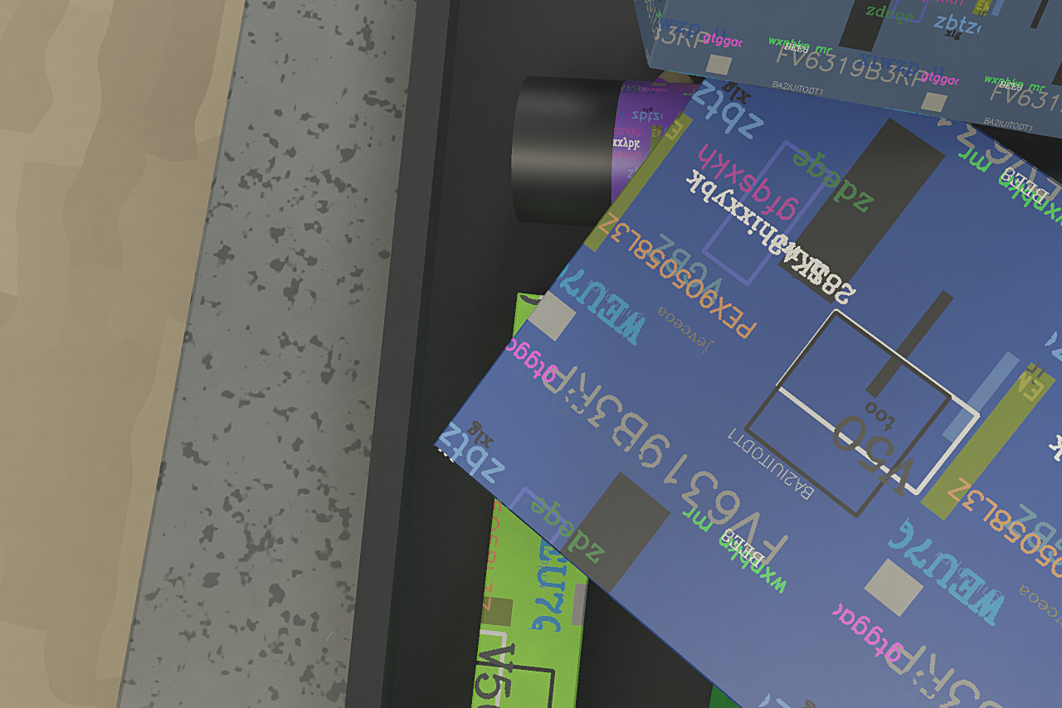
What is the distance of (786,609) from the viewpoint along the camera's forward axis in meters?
0.557

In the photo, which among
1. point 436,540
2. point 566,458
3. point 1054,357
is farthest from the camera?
point 436,540

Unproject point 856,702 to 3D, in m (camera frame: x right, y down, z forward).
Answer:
(0.109, 0.117, 0.547)

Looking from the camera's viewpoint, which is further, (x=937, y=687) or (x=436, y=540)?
(x=436, y=540)

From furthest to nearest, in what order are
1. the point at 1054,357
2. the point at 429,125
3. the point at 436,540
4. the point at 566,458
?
1. the point at 436,540
2. the point at 429,125
3. the point at 566,458
4. the point at 1054,357

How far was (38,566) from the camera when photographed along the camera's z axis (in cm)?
155.5

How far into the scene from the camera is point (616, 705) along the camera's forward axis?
677 mm

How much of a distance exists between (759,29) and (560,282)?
0.131 metres

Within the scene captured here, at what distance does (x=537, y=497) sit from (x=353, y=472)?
5.10 inches

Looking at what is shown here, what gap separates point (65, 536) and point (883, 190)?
117.1 cm

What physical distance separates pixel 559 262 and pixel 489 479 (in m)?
0.144

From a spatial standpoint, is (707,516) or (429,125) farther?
(429,125)

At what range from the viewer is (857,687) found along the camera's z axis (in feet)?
1.795

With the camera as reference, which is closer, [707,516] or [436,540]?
[707,516]

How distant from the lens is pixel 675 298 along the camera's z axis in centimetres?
58.0

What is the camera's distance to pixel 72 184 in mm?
1619

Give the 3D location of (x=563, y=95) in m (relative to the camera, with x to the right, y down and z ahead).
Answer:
(0.013, -0.103, 0.648)

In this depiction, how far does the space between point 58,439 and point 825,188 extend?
45.73 inches

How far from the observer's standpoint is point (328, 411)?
698 mm

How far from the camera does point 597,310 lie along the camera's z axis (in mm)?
589

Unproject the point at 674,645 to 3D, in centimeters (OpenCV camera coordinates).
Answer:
(5.0, 10.1, 56.9)

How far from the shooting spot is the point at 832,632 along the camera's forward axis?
551mm

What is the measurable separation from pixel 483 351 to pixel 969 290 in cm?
22.8
